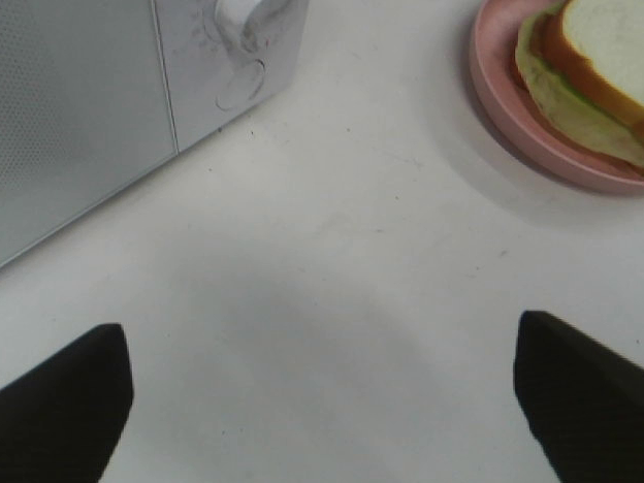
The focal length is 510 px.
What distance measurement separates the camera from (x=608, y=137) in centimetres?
35.4

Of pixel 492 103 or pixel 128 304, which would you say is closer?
pixel 128 304

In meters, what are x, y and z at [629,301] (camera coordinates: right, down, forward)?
(0.204, 0.040, 0.346)

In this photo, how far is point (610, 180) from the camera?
0.339m

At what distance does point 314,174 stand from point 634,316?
0.756ft

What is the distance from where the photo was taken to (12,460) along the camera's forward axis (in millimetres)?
78

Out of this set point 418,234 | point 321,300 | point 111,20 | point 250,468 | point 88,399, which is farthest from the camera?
point 418,234

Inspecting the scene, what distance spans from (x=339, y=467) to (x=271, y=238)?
0.438 feet

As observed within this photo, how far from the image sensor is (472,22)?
42.1 cm

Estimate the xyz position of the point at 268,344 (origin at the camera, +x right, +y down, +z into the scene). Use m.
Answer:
(-0.030, 0.059, 0.294)

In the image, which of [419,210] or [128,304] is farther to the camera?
[419,210]

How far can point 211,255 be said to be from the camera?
0.307 m

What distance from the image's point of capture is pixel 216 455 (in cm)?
27.0

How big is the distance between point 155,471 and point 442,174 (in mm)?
252

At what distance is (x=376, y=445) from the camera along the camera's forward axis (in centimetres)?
28.5

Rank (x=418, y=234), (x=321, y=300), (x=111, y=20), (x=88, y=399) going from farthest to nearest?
(x=418, y=234) → (x=321, y=300) → (x=111, y=20) → (x=88, y=399)

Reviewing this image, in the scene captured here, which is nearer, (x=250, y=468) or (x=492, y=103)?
(x=250, y=468)

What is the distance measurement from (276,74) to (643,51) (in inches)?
10.13

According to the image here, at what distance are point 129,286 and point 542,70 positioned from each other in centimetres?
31.4

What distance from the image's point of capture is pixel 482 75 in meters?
0.354

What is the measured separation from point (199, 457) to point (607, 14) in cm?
39.3

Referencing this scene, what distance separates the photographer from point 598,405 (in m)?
0.092

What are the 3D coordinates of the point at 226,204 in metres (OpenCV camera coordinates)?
(-0.060, -0.023, 0.321)
